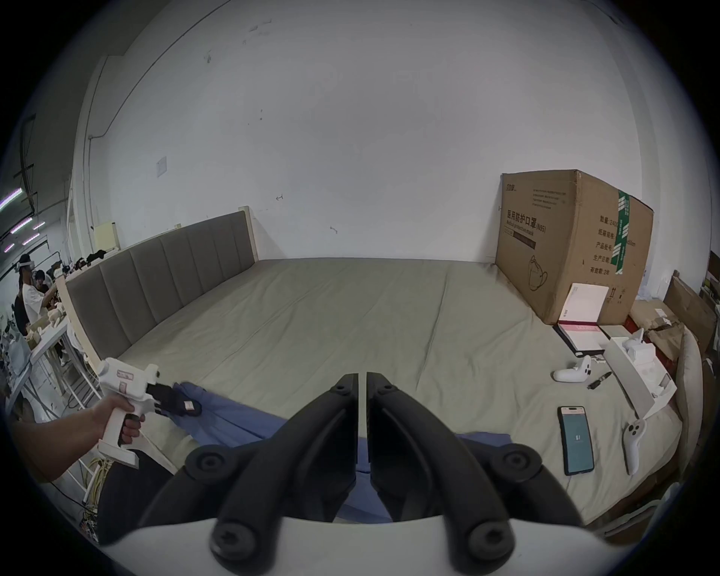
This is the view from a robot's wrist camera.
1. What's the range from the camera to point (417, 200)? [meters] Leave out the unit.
1.02
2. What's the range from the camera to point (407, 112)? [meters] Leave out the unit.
0.82
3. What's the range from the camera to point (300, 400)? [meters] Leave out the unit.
0.38
